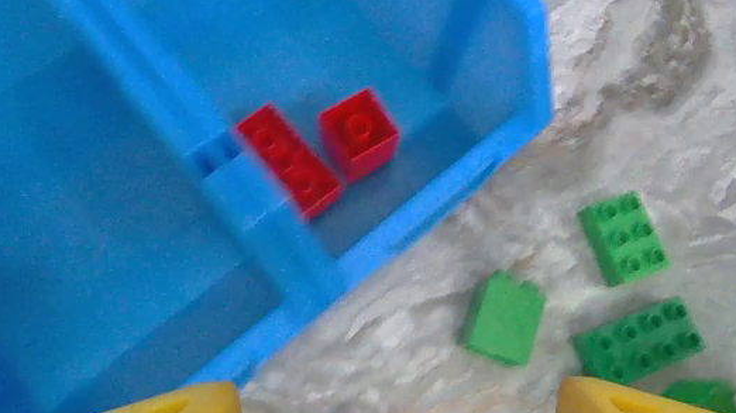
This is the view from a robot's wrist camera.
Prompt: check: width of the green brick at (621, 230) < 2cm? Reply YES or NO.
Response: NO

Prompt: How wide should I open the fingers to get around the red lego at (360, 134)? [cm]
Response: 3.8

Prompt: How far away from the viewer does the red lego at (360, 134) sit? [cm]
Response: 29.9

